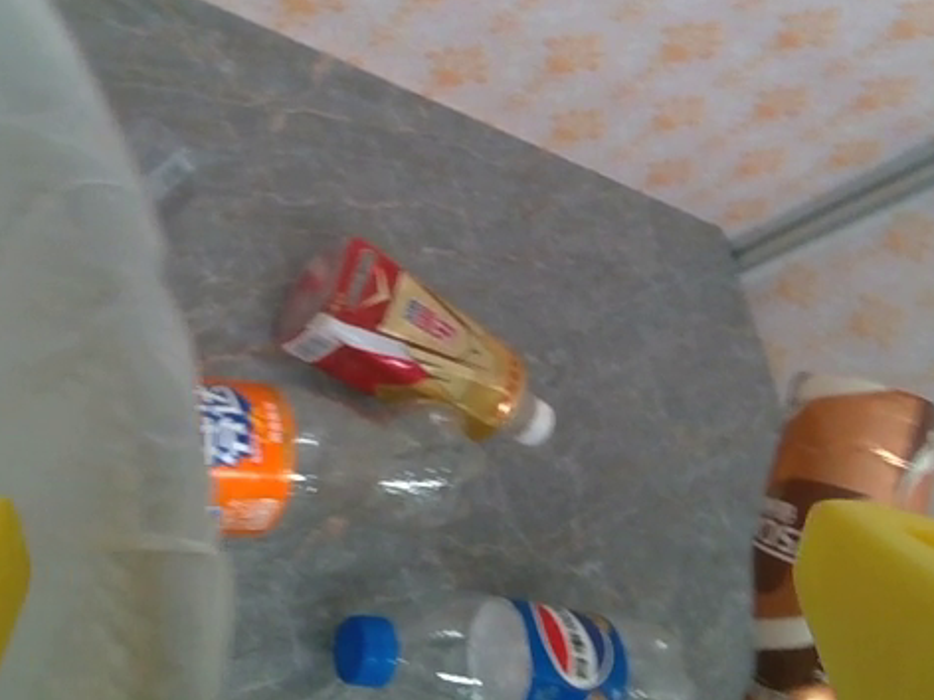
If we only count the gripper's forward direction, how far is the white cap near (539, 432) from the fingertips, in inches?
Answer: The white cap near (539, 432) is 13 in ahead.
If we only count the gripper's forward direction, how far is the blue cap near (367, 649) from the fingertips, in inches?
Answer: The blue cap near (367, 649) is 7 in ahead.
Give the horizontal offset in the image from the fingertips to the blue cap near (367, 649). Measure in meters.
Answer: It comes to 0.02 m left.
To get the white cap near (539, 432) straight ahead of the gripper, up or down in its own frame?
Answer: The gripper should go down.
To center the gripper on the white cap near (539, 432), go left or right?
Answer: Easy: right.
